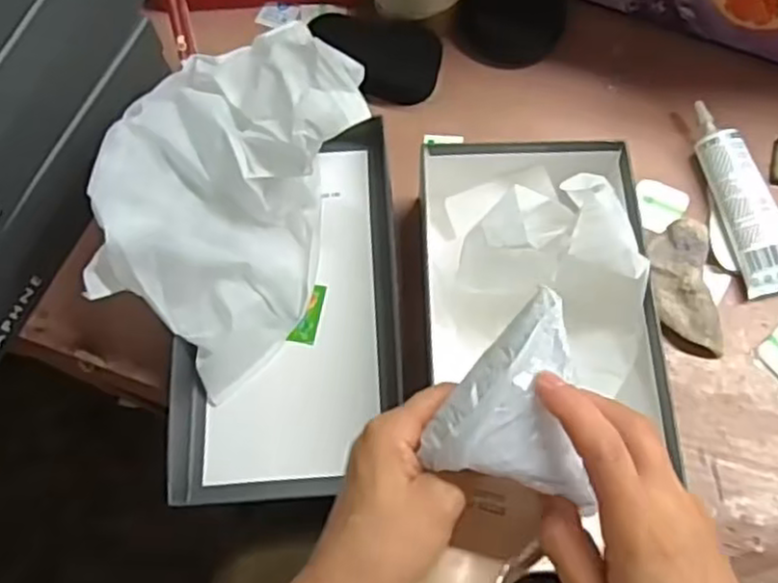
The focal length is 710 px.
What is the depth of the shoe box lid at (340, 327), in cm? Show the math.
Endpoints: (330, 141), (330, 496)
Real size ≈ 28.3 cm
Size in the image = 496 - 141 = 355 px
Distance from the camera = focal length * real size / size in the image = 710 * 28.3 / 355 = 56.6 cm
